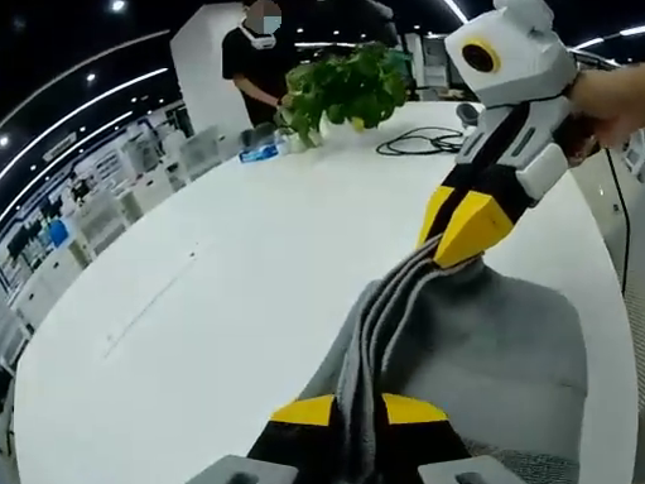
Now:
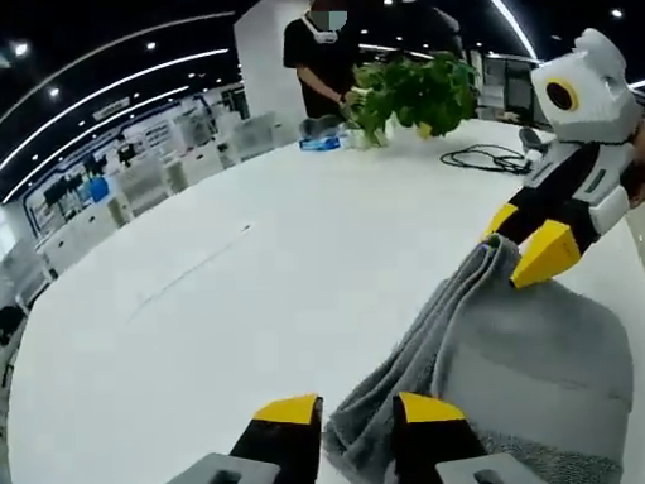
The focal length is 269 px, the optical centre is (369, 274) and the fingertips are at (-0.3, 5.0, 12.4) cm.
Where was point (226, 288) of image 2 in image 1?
[185, 316]
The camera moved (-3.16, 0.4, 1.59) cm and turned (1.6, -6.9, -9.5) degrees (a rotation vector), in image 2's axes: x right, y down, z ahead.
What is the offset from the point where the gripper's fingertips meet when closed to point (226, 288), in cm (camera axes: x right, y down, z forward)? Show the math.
Match in image 1: (185, 316)
Lens distortion: too large to triangulate
Estimated depth ≈ 28.4 cm
Right of the camera ≈ -16.9 cm
Down from the camera ≈ 1.6 cm
From the fingertips = (right, down, depth) - fingertips = (-16.9, 1.6, 28.4) - (-0.3, 5.0, 12.4) = (-16.6, -3.4, 16.0) cm
Is that point where the fingertips would close? no
